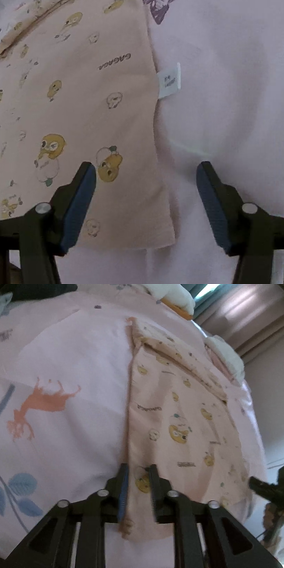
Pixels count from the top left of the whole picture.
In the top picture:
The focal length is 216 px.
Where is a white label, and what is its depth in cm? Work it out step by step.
Position in the image: (170, 81)
Edge pixels: (158, 81), (181, 80)
Span in the image = sqrt((181 - 158)^2 + (81 - 80)^2) = 23 px
True span ≈ 1.5 cm
Depth = focal length * true span / span in the image = 216 * 1.5 / 23 = 14.1 cm
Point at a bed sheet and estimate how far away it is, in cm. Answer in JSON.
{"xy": [252, 59], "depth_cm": 11.1}
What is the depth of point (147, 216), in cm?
11.4
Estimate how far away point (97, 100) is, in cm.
16.4
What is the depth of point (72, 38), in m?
0.221
